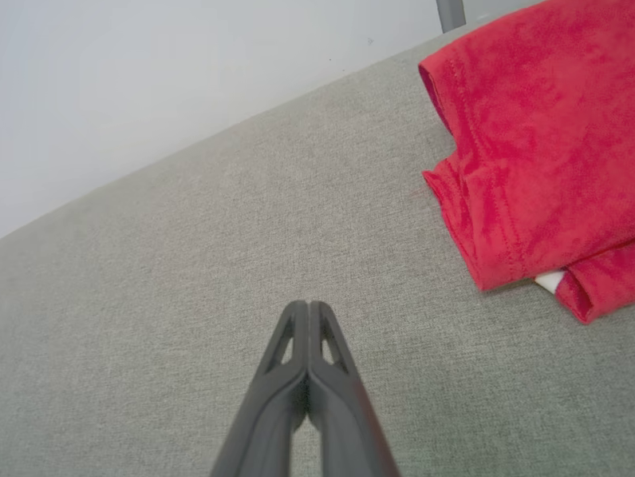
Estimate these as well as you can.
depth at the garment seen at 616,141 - 0.176 metres
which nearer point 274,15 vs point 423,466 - Point 423,466
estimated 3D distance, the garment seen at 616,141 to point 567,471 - 0.137 metres
